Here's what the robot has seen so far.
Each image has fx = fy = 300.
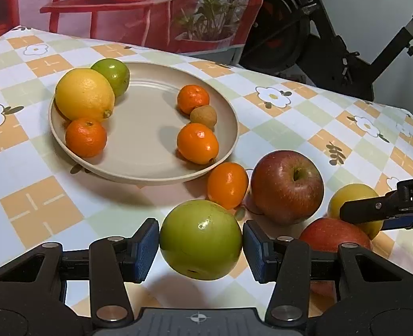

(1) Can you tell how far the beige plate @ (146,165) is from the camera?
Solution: 274 mm
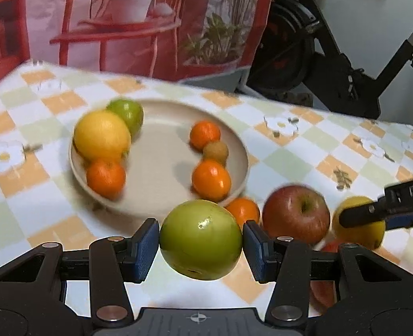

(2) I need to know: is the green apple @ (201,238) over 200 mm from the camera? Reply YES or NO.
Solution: NO
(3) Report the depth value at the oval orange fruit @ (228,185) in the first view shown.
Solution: 245 mm
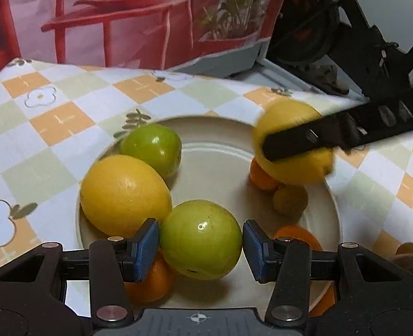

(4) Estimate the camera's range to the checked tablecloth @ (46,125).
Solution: 277 mm
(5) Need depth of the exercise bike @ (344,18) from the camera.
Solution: 1075 mm
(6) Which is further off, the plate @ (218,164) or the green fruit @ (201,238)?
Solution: the plate
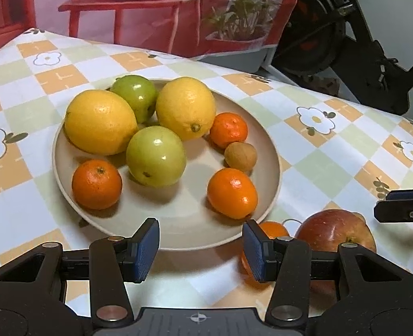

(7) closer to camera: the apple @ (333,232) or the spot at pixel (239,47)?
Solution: the apple @ (333,232)
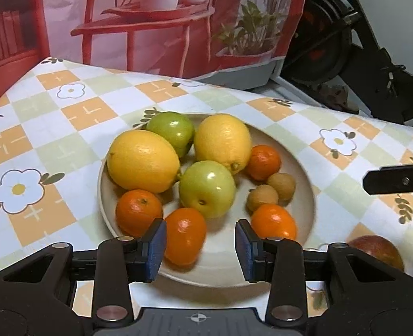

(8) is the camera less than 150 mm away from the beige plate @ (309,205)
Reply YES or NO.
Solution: NO
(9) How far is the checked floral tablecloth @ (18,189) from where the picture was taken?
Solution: 248 mm
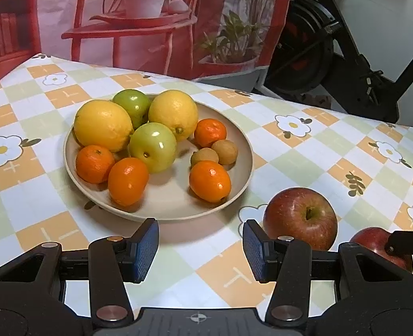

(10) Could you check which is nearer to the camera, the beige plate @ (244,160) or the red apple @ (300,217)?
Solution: the red apple
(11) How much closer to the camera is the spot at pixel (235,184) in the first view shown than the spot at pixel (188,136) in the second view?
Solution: 128 mm
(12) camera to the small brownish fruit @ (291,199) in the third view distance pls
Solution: 227 mm
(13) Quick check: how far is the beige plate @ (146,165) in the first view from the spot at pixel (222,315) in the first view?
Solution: 223 mm
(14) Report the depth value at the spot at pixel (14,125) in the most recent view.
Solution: 318 mm
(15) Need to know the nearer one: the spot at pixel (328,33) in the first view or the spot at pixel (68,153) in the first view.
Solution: the spot at pixel (68,153) in the first view
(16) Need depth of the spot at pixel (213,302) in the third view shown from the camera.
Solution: 187 mm
